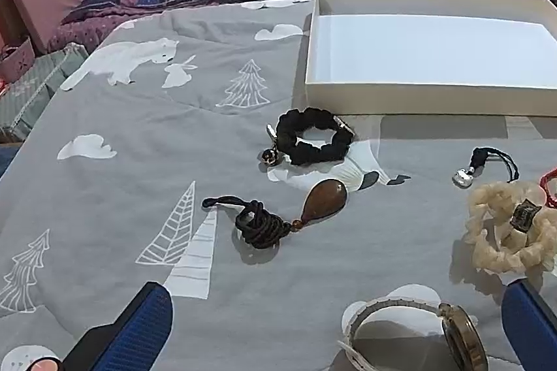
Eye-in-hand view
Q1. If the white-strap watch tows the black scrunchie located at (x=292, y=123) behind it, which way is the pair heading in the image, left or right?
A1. right

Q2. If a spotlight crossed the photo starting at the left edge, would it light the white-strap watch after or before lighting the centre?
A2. after

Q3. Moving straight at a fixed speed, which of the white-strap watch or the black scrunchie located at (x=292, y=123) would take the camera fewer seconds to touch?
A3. the white-strap watch

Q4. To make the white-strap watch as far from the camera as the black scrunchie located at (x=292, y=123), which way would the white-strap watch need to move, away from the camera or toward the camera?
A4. away from the camera

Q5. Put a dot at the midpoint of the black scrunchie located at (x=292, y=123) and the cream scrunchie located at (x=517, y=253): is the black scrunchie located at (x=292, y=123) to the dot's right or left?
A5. left

